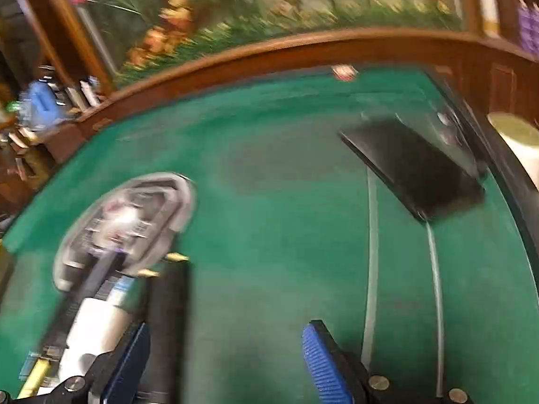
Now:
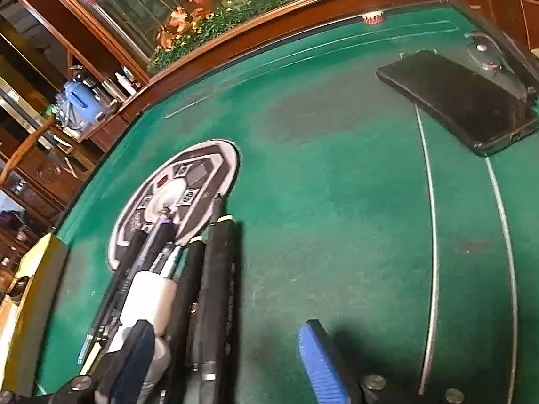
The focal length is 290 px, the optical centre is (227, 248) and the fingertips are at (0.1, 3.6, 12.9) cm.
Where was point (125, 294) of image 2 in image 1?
[72, 317]
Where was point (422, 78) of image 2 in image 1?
[380, 143]
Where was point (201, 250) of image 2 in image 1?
[148, 284]
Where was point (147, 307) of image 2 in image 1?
[95, 334]
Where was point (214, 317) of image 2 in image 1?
[165, 350]
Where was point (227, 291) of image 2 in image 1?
[176, 328]
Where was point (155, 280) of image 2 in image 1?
[103, 307]
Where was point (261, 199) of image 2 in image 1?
[213, 242]
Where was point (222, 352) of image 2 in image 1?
[172, 384]
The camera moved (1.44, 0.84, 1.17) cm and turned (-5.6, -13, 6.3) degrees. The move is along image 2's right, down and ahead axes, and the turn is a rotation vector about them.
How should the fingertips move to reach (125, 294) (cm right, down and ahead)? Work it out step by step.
Same point in image 1: (72, 317)
Lens distortion: too large to triangulate
Depth by eye ≈ 23.3 cm
Right of the camera ≈ -8.6 cm
Down from the camera ≈ 3.9 cm
From the fingertips = (right, down, depth) − fingertips = (-8.6, 3.9, 23.3) − (0.1, 3.6, 12.9) = (-8.7, 0.3, 10.4) cm
Would the fingertips close on that exact spot? no
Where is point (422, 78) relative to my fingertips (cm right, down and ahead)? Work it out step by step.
Same point in image 1: (380, 143)
Lens distortion: too large to triangulate
Depth by eye ≈ 18.0 cm
Right of the camera ≈ 17.4 cm
Down from the camera ≈ -15.2 cm
From the fingertips = (right, down, depth) − fingertips = (17.4, -15.2, 18.0) − (0.1, 3.6, 12.9) = (17.3, -18.8, 5.1) cm
Would the fingertips close on that exact spot? no
